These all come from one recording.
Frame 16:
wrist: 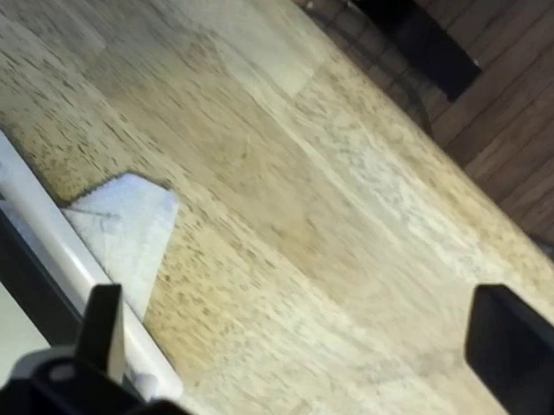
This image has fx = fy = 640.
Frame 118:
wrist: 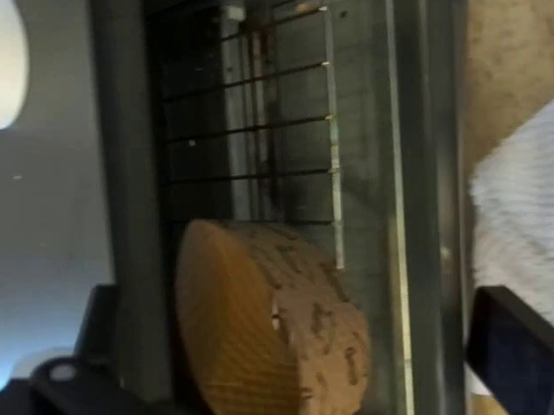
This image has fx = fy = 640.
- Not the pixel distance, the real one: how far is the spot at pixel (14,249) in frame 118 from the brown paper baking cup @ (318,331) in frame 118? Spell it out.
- Thirteen centimetres
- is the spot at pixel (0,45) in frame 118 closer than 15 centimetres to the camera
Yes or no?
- No
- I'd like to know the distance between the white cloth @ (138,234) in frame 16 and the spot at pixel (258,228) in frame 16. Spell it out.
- Seven centimetres
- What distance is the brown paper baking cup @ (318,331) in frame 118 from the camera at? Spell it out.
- Twenty-six centimetres
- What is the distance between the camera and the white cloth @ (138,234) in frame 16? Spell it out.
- Thirty-eight centimetres
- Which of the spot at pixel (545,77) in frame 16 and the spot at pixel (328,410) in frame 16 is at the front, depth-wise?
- The spot at pixel (328,410) in frame 16
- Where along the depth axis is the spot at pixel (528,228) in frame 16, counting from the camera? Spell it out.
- One hundred forty-three centimetres
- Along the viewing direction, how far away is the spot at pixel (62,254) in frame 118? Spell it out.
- Twenty-two centimetres
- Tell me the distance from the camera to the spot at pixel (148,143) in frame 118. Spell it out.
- Twenty-two centimetres
